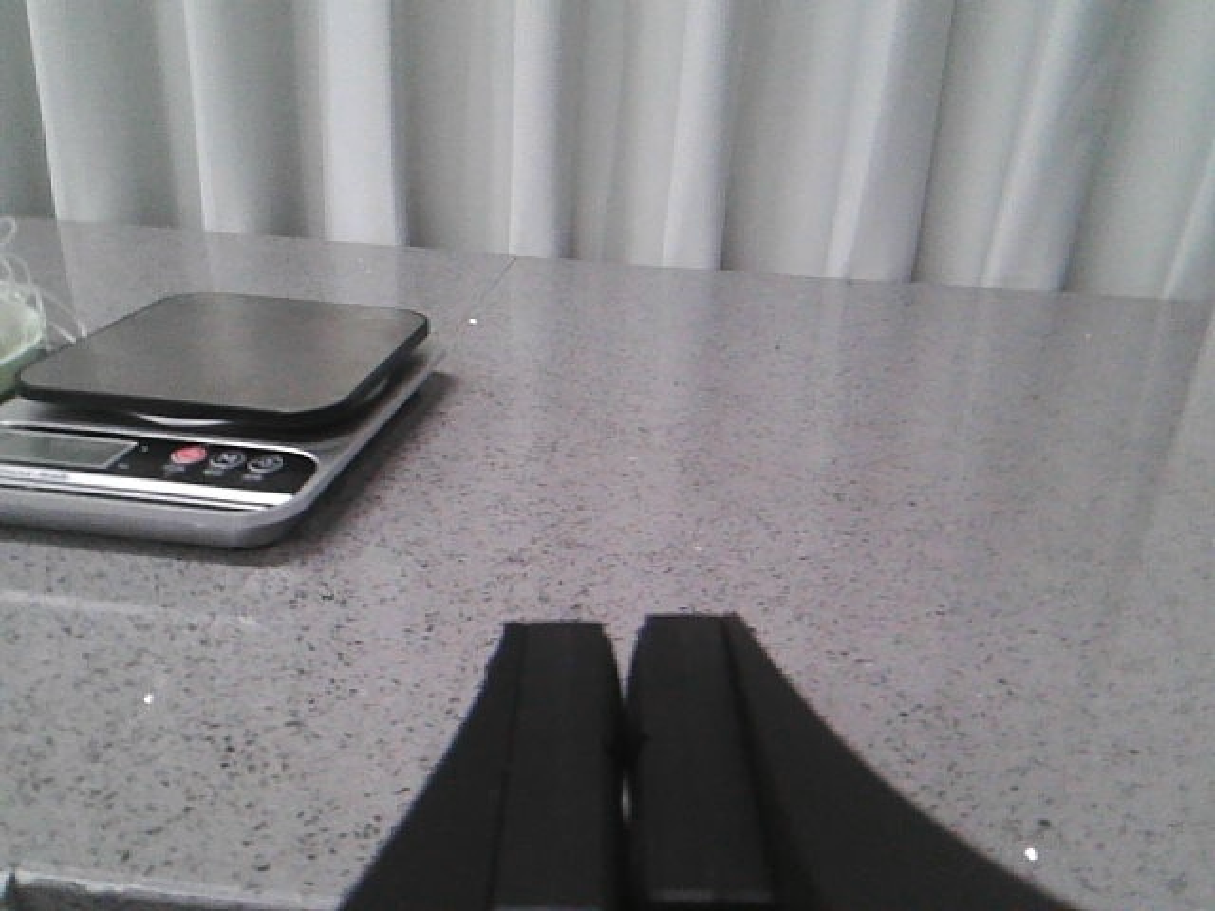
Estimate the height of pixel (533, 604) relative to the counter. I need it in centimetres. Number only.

0.0

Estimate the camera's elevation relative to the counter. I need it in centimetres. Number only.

17.1

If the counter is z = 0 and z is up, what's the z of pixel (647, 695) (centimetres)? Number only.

9.6

